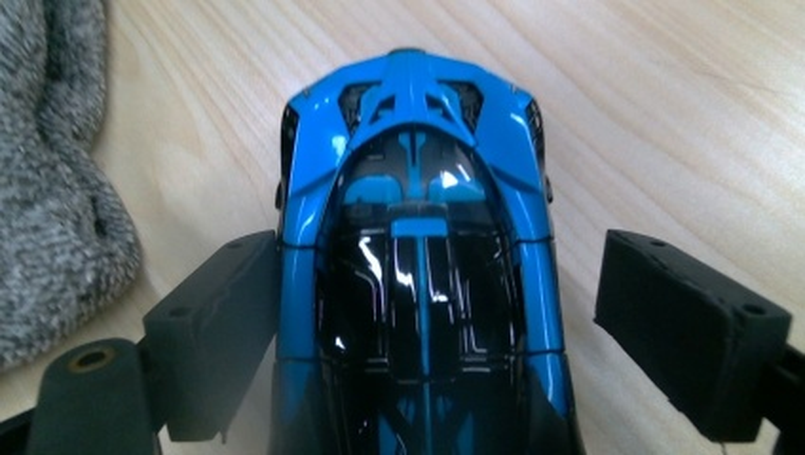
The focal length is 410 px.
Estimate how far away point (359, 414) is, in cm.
7.7
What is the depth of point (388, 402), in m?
0.076
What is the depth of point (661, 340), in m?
0.074
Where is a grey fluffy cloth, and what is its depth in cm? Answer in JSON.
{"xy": [69, 239], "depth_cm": 11.0}
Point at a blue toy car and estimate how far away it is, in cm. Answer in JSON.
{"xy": [420, 368], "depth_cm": 7.6}
